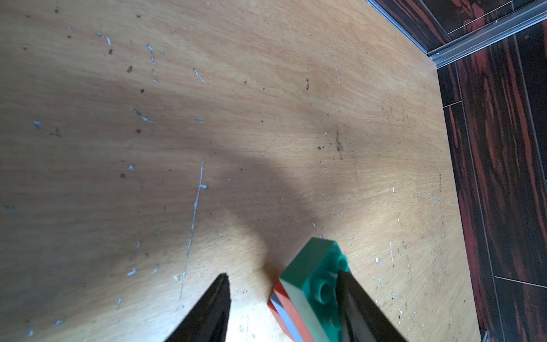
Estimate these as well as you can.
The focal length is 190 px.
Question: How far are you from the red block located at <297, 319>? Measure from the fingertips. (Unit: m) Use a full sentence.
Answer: The distance separating the red block located at <297, 319> from the fingertips is 0.038 meters.

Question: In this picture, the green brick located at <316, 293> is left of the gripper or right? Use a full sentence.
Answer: With respect to the fingers, the green brick located at <316, 293> is located on the right.

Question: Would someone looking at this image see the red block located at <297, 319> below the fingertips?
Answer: Yes.

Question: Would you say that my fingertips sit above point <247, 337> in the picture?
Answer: Yes.

